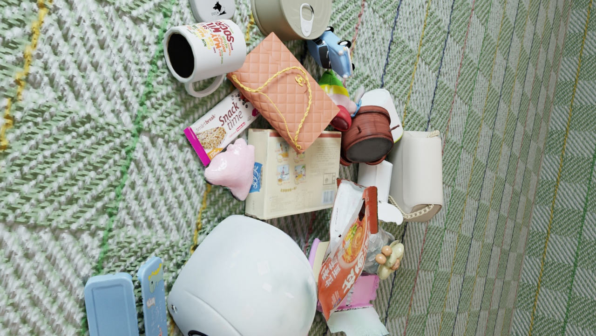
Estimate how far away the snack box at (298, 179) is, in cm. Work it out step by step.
Endpoints: (253, 174), (338, 174)
True size ~ 15.9 cm
Size in the image = 338 - 253 = 85 px
Focal length ~ 430 px
Distance = focal length * true size / size in the image = 430 * 15.9 / 85 = 80.4 cm
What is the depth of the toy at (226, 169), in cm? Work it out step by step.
Endpoints: (242, 138), (214, 185)
True size ~ 8.7 cm
Size in the image = sqrt((242 - 214)**2 + (185 - 138)**2) = 55 px
Distance = focal length * true size / size in the image = 430 * 8.7 / 55 = 68.0 cm
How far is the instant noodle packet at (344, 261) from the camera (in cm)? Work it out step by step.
Endpoints: (377, 195), (318, 300)
True size ~ 22.4 cm
Size in the image = sqrt((377 - 318)**2 + (300 - 195)**2) = 120 px
Distance = focal length * true size / size in the image = 430 * 22.4 / 120 = 80.3 cm
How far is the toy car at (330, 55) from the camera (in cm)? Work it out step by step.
Endpoints: (307, 39), (351, 75)
True size ~ 10.2 cm
Size in the image = sqrt((351 - 307)**2 + (75 - 39)**2) = 57 px
Distance = focal length * true size / size in the image = 430 * 10.2 / 57 = 76.9 cm
